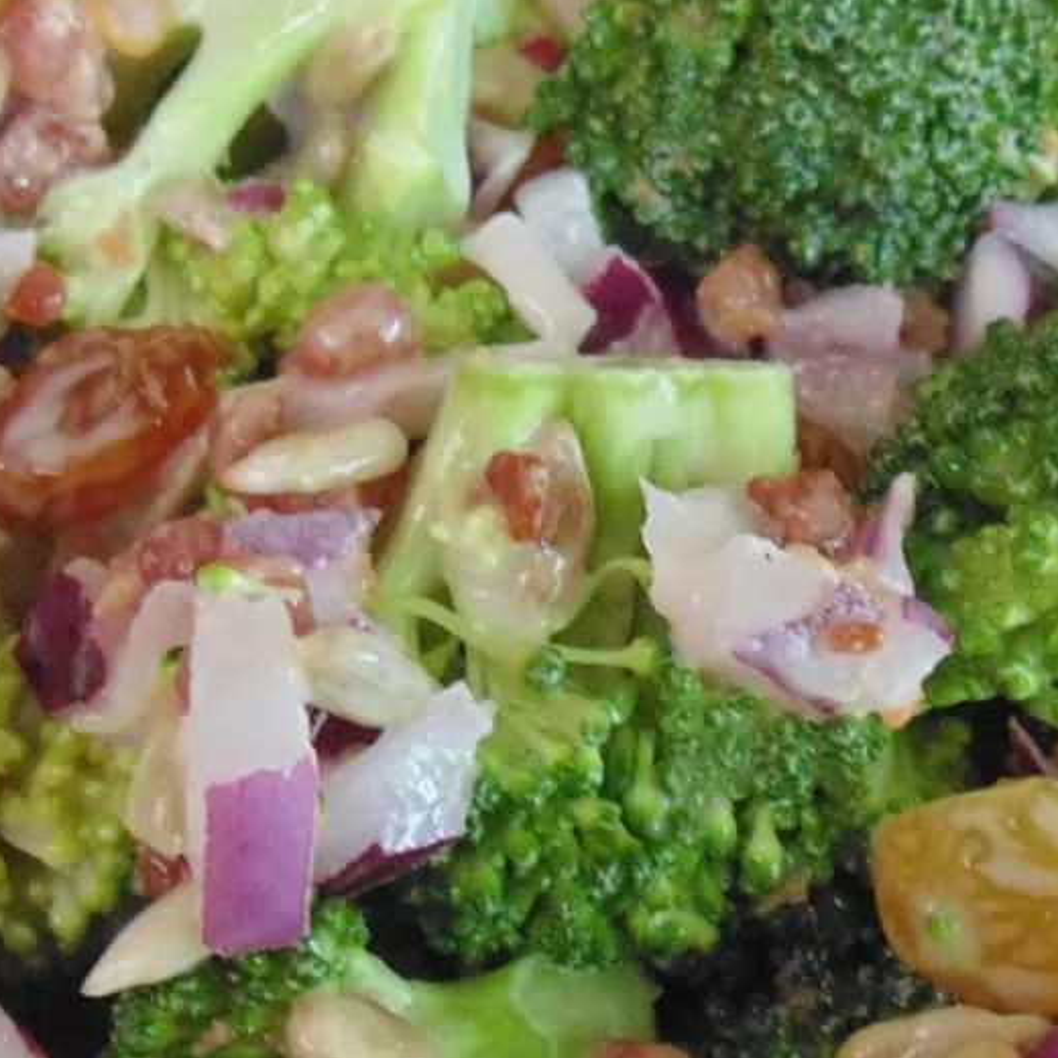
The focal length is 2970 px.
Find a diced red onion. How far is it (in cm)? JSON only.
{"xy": [247, 776], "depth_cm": 11.6}
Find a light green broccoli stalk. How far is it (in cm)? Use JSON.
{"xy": [269, 35], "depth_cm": 14.1}
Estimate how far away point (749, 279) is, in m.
0.140
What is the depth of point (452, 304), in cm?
13.4
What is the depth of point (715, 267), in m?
0.142
